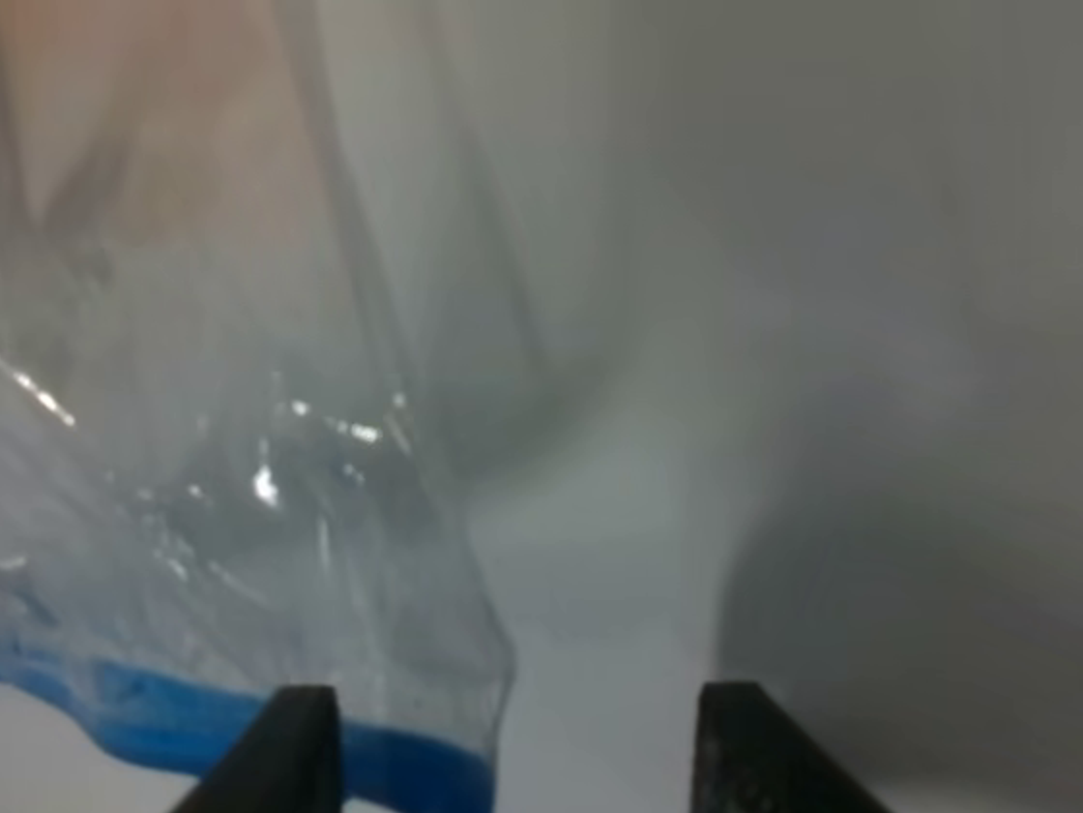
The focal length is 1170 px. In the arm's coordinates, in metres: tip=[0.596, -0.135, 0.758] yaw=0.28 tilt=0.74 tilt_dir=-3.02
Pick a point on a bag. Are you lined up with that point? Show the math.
Bag: pixel (219, 366)
Spot straight below the gripper: (617, 689)
Error right in the image ~ -0.077 m
Error up in the image ~ 0.024 m
Image right, in the arm's axes = (cos(yaw), sin(yaw)) = (cos(0.28), sin(0.28)) = (0.961, 0.276)
Image up, in the arm's axes = (-sin(yaw), cos(yaw)) = (-0.276, 0.961)
Move = error right * image right + error up * image up = -0.077 * (0.961, 0.276) + 0.024 * (-0.276, 0.961) = (-0.081, 0.002) m
Target = tip + move = (0.596, -0.135) + (-0.081, 0.002) = (0.515, -0.133) m
Length of the move = sqrt((-0.081)**2 + 0.002**2) = 0.081 m
Lined up (within 0.02 m)? 0.081 >= 0.02, so no
